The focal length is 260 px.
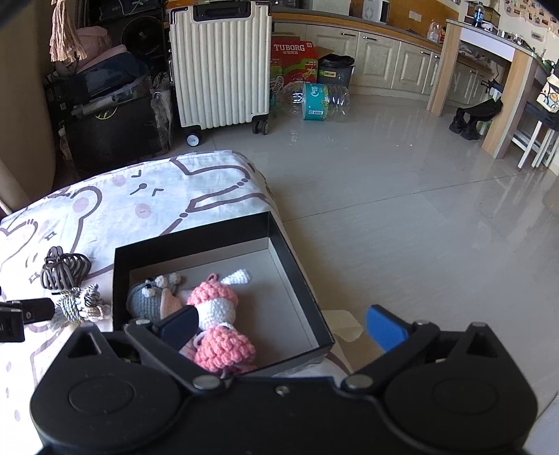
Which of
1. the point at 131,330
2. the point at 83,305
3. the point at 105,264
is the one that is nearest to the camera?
the point at 131,330

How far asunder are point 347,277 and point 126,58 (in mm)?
991

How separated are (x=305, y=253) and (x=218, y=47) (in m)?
0.720

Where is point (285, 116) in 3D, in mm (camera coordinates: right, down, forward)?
(3, -570, 1082)

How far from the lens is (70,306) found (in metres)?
0.238

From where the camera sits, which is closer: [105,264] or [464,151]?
[105,264]

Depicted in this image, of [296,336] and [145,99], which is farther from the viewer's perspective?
[145,99]

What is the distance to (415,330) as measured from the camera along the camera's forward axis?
8.0cm

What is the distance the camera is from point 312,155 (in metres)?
0.867

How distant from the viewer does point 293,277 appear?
0.920ft

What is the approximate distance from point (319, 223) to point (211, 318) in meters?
0.455

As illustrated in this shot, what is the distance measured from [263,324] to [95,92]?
993mm

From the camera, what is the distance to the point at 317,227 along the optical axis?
0.640m

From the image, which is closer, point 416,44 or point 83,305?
point 83,305

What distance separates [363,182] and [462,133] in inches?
41.11

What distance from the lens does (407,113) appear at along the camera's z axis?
1.305 metres

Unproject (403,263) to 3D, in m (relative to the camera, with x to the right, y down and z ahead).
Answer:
(0.283, 0.050, 0.578)

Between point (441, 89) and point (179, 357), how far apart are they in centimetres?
194.6

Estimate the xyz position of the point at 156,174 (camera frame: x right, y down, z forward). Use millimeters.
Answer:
(-260, -138, 470)

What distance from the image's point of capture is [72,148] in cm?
63.2

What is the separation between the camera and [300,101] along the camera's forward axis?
100.9 cm

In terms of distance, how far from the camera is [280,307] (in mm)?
300

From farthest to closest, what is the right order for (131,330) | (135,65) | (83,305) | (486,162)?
(486,162) → (135,65) → (83,305) → (131,330)
